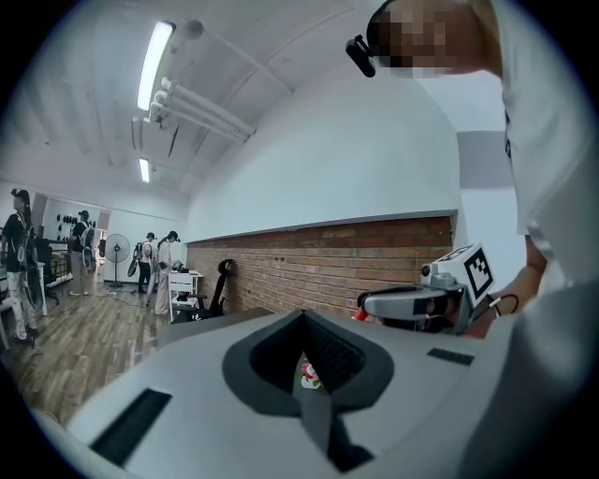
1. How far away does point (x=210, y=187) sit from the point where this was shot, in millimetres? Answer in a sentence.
Point (x=210, y=187) sits 2391 millimetres from the camera.
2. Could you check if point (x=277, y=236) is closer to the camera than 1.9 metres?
Yes
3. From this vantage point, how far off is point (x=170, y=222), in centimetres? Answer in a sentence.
The depth of point (x=170, y=222) is 354.9 centimetres.
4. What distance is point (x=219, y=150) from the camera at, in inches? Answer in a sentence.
Point (x=219, y=150) has a depth from the camera of 87.3 inches.
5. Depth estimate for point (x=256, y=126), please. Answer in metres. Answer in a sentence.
Point (x=256, y=126) lies at roughly 1.549 metres from the camera.
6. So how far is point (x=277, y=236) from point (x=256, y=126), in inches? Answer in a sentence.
The distance from point (x=277, y=236) to point (x=256, y=126) is 61.8 inches.
